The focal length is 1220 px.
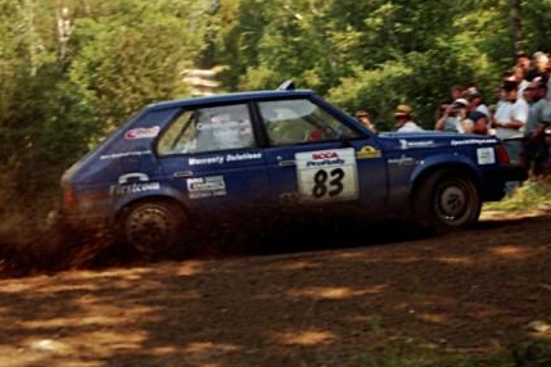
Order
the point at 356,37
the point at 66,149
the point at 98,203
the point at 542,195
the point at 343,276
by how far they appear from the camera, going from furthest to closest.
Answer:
1. the point at 356,37
2. the point at 66,149
3. the point at 542,195
4. the point at 98,203
5. the point at 343,276

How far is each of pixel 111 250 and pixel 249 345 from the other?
4.23 m

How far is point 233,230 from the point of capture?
12.1 metres

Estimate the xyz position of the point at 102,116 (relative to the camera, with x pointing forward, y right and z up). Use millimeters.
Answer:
(68912, -9648, 3777)

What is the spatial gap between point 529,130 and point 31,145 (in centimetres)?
3264

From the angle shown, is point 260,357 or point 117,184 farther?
point 117,184

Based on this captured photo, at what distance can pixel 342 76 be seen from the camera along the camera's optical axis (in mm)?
78307

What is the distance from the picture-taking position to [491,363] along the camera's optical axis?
6.81m

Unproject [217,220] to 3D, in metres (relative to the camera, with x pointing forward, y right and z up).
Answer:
(12.01, -0.56, -0.35)

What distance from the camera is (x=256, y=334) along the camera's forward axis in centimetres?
814

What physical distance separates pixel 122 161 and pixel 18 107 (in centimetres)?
3796

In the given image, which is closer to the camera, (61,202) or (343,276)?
(343,276)

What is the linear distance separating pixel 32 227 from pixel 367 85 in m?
56.0

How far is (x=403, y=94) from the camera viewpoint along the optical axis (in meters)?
59.6

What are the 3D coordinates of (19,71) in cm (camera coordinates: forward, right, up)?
(5293, -1090, 482)

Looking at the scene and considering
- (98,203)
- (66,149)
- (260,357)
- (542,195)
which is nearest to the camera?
(260,357)

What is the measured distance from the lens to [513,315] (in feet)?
26.4

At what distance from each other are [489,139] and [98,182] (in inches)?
158

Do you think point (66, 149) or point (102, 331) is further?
point (66, 149)

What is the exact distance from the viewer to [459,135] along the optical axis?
12.6 m

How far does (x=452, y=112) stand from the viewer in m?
18.4

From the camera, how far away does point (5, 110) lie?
4939 centimetres

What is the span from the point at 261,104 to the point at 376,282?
3449 millimetres
